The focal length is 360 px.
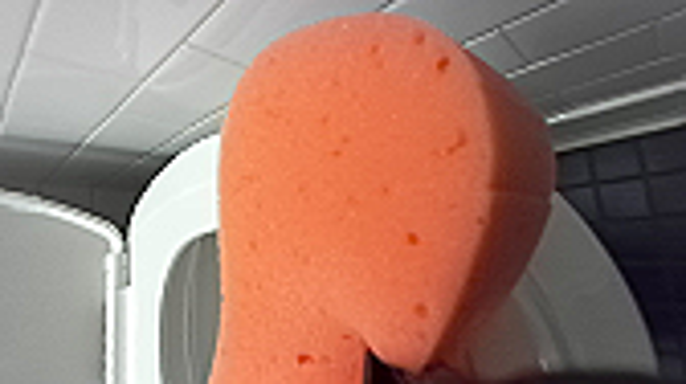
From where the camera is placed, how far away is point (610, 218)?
44.3 cm

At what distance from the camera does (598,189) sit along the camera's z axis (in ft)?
1.46

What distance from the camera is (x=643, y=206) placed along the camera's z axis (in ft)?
1.39

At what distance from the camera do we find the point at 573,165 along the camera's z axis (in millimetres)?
463

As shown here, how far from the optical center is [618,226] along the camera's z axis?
1.435ft

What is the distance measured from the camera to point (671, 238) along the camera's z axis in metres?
0.41

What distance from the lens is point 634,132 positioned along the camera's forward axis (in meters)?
0.42

